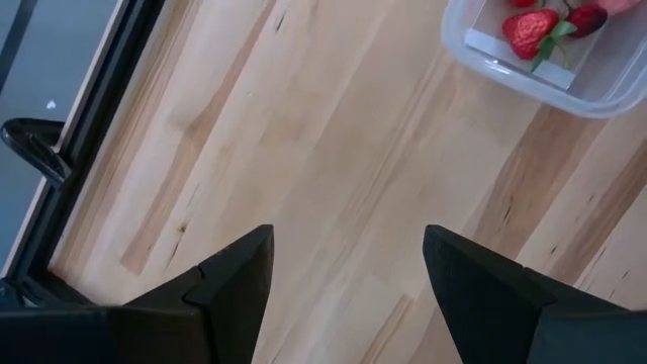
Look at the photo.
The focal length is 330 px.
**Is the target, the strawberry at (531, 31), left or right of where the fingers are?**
right

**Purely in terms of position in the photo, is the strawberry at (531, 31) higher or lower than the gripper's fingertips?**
higher

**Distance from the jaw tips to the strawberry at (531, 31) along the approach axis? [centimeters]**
~13.9cm

